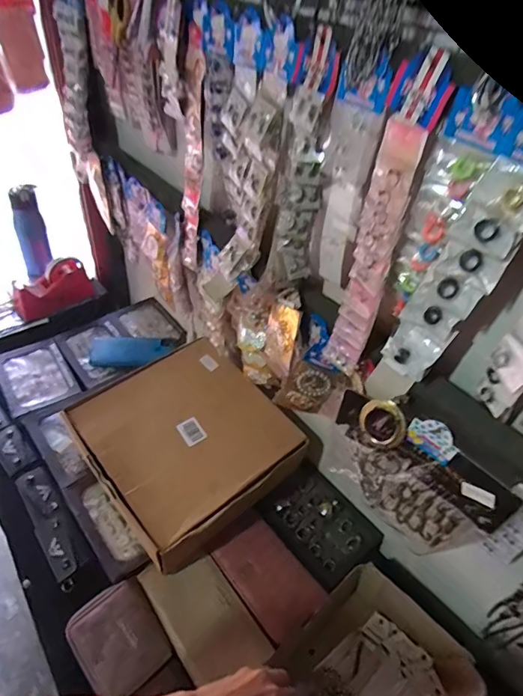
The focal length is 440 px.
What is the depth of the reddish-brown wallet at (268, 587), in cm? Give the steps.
Endpoints: (229, 527), (307, 621)
Actual span: about 16.9 cm
Apparent span = sqrt((307 - 229)^2 + (621 - 527)^2) = 122 px
Depth = focal length * actual span / apparent span = 440 * 16.9 / 122 = 61.0 cm
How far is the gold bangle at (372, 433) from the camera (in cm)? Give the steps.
Endpoints: (382, 400), (382, 448)
Actual span: about 5.0 cm
Apparent span = 448 - 400 = 48 px
Depth = focal length * actual span / apparent span = 440 * 5.0 / 48 = 45.8 cm
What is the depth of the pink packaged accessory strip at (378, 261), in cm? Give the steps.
Endpoints: (409, 122), (339, 370)
Actual span: about 23.1 cm
Apparent span = sqrt((409 - 339)^2 + (370 - 122)^2) = 258 px
Depth = focal length * actual span / apparent span = 440 * 23.1 / 258 = 39.4 cm
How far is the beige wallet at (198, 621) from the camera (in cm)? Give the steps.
Endpoints: (150, 565), (215, 679)
Actual span: about 17.4 cm
Apparent span = sqrt((215 - 150)^2 + (679 - 565)^2) = 131 px
Depth = focal length * actual span / apparent span = 440 * 17.4 / 131 = 58.4 cm
